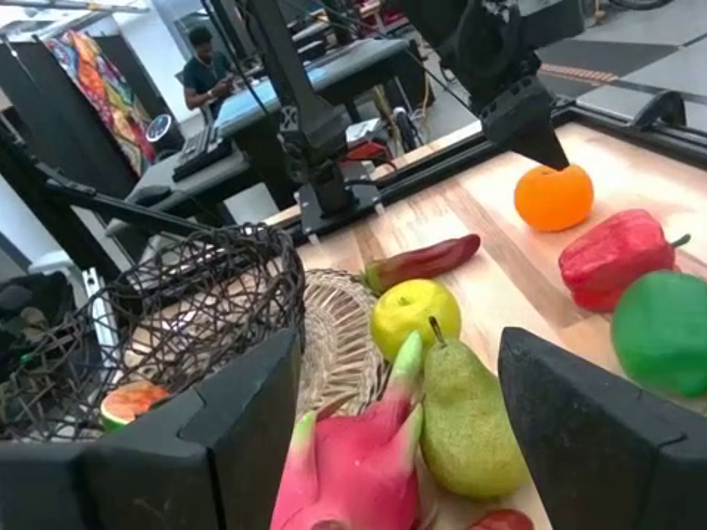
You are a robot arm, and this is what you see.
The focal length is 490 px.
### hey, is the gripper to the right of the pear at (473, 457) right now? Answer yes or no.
no

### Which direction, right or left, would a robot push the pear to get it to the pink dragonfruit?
left

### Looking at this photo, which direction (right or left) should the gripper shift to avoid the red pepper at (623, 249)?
left

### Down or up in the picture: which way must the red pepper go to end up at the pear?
down

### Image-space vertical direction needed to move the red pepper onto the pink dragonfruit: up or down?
down

